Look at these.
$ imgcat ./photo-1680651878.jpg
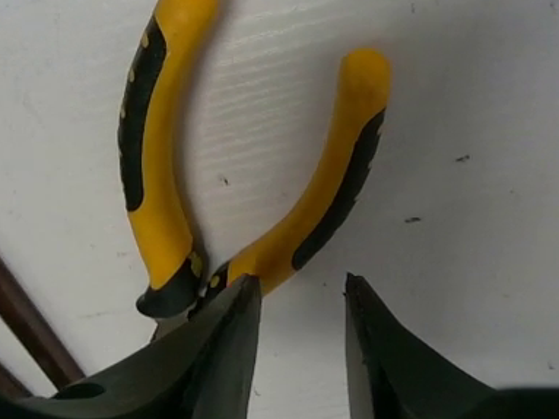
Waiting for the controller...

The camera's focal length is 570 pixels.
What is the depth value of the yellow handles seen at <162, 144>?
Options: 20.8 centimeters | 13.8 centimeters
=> 13.8 centimeters
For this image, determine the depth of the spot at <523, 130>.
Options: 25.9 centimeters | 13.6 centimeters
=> 13.6 centimeters
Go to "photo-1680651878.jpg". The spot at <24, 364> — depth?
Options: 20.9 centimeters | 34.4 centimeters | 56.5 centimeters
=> 20.9 centimeters
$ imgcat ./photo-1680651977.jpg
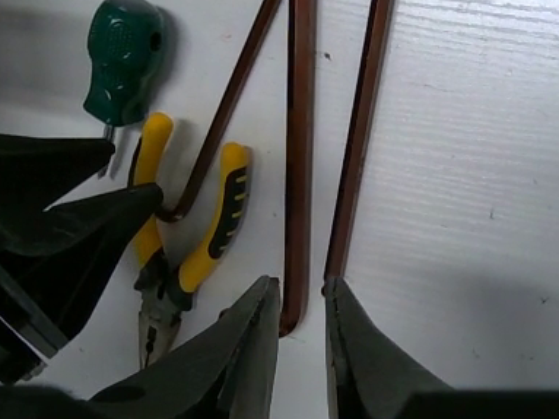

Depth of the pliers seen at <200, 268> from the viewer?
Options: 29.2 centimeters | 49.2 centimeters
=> 29.2 centimeters
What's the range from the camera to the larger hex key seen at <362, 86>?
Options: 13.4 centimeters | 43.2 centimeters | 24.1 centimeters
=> 24.1 centimeters
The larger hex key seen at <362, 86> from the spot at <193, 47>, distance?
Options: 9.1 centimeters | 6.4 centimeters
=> 9.1 centimeters
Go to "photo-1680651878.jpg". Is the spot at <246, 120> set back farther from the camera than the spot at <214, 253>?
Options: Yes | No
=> No
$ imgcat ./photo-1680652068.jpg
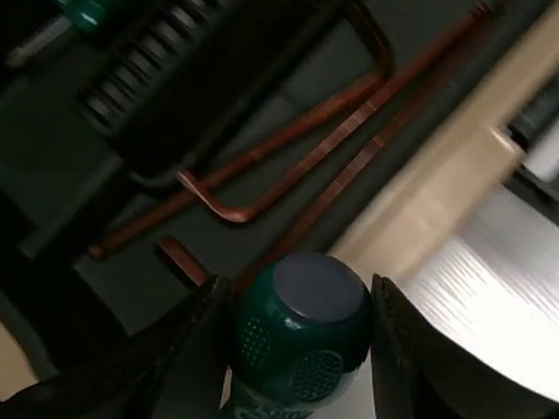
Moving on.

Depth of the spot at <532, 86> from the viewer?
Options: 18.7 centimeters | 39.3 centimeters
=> 18.7 centimeters
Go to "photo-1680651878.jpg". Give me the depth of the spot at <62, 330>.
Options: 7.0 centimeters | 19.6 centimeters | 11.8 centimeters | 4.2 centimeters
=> 19.6 centimeters
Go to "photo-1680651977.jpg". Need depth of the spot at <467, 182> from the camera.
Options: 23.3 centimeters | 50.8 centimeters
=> 23.3 centimeters
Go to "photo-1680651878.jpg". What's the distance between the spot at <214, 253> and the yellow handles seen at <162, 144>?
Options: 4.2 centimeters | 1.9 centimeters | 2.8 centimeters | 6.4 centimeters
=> 4.2 centimeters
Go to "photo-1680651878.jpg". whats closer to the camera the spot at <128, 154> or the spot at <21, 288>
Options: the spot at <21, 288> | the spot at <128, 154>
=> the spot at <128, 154>
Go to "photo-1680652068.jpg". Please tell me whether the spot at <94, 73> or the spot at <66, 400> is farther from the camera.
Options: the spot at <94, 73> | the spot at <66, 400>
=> the spot at <94, 73>
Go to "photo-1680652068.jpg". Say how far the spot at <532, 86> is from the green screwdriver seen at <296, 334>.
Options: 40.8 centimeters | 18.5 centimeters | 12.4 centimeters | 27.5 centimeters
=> 12.4 centimeters
